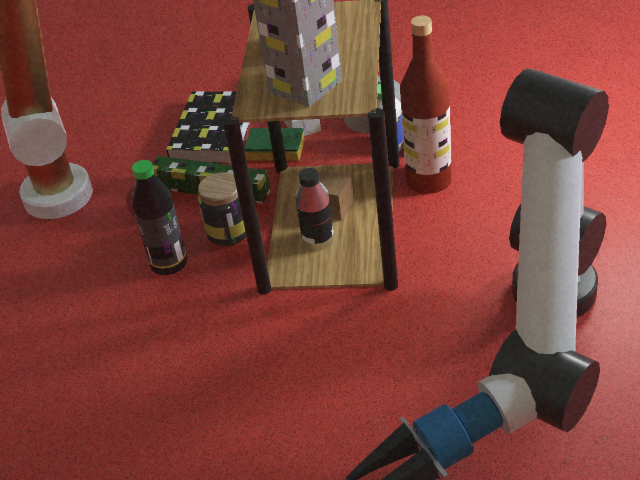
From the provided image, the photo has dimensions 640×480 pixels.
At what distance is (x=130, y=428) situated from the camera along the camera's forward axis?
1438 mm

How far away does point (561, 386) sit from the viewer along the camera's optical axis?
120.4cm

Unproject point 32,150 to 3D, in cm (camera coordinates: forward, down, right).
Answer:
(169.8, -14.4, -46.1)

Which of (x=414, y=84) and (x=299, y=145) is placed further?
(x=299, y=145)

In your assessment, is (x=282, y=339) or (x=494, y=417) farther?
(x=282, y=339)

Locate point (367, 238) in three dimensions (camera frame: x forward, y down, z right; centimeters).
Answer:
(166.3, -0.2, 7.5)

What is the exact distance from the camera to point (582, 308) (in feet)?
4.885

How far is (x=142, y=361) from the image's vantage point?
152.7 centimetres

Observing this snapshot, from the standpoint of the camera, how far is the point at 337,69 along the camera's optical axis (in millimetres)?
1419

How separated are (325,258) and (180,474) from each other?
42.7 cm

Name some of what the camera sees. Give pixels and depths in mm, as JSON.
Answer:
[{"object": "jar", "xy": [221, 209], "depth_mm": 1636}]

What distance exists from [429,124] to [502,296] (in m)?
0.294

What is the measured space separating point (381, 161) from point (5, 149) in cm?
85.7

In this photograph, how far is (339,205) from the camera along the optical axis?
5.507 ft

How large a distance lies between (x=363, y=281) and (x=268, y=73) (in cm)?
36.3

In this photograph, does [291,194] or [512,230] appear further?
[291,194]

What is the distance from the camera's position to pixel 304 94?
1.389m

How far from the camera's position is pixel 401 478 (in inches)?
47.30
